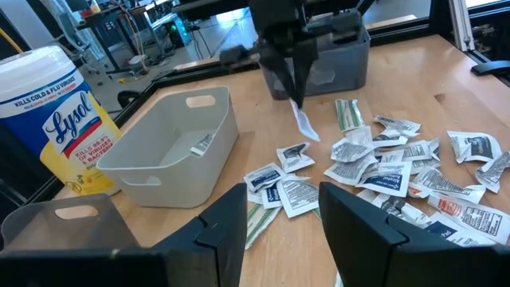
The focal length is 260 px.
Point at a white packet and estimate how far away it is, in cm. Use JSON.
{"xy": [475, 146], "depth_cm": 28.2}
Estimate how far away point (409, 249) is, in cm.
5.5
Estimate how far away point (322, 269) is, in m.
0.228
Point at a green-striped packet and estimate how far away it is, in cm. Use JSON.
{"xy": [351, 122], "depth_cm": 38.7}
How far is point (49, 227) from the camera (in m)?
0.305
